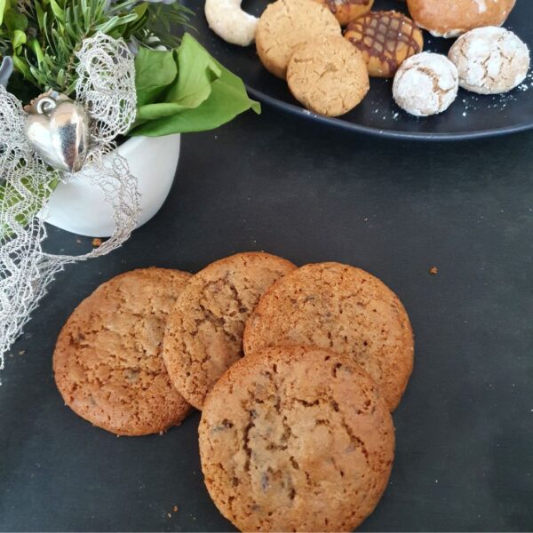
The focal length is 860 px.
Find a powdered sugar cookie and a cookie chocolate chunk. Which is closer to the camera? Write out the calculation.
Powdered sugar cookie: pixel (490, 60), depth ≈ 48.5 cm
Cookie chocolate chunk: pixel (297, 442), depth ≈ 37.6 cm
Compare the depths: 37.6 < 48.5
Closer to the camera: cookie chocolate chunk
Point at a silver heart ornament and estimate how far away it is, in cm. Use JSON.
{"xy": [59, 131], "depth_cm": 36.5}
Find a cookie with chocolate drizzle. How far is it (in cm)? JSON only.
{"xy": [385, 40], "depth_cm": 50.1}
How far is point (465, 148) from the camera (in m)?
0.502
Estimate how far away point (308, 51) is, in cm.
48.1
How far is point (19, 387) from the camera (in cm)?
44.3
